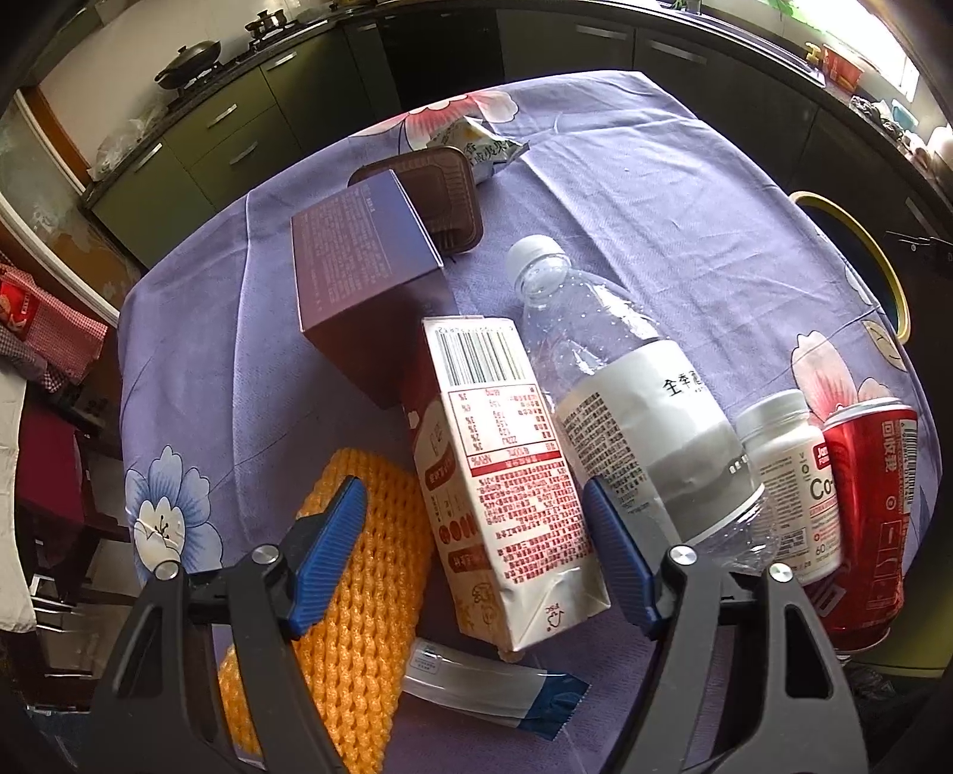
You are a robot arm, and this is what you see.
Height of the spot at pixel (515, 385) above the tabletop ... 5.5 centimeters
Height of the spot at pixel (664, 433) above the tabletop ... 5.6 centimeters
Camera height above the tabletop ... 16.4 centimeters
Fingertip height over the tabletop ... 3.1 centimeters
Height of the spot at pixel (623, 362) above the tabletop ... 5.4 centimeters
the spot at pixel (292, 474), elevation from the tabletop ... 0.0 centimeters
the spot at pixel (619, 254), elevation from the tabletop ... 0.0 centimeters
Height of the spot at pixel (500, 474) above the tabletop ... 5.9 centimeters
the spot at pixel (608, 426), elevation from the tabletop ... 5.3 centimeters
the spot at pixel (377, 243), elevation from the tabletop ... 7.6 centimeters
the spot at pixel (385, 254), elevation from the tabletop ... 7.6 centimeters
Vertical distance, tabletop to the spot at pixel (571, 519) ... 5.3 centimeters
